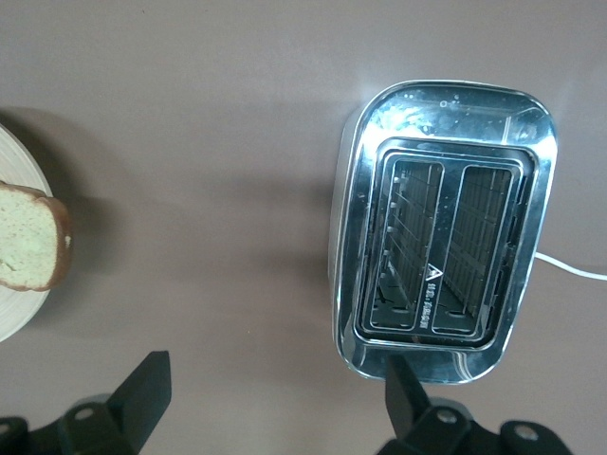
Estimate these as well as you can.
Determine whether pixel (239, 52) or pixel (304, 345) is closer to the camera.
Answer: pixel (239, 52)
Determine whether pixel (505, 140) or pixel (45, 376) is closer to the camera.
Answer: pixel (505, 140)
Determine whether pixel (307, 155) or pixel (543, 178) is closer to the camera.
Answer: pixel (543, 178)
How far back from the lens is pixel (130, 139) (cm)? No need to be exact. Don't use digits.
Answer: forty-five centimetres
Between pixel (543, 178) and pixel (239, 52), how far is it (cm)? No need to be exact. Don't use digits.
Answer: thirty-four centimetres
